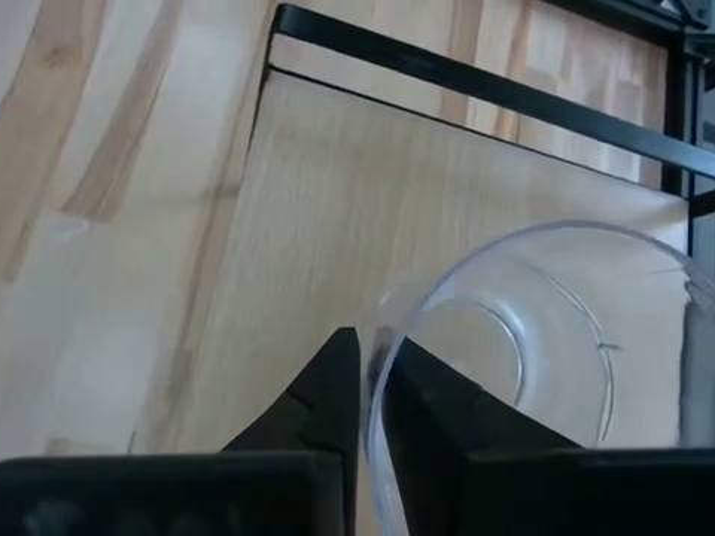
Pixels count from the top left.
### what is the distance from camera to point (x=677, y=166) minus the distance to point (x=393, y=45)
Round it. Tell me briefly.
Around 3 centimetres deeper.

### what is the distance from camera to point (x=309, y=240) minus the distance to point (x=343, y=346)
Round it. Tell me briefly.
Around 8 centimetres deeper.

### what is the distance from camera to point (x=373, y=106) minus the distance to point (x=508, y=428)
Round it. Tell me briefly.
Around 13 centimetres deeper.

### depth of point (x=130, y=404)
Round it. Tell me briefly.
Close to 28 centimetres.

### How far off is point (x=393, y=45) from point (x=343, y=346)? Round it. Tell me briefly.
Straight line: 11 centimetres.

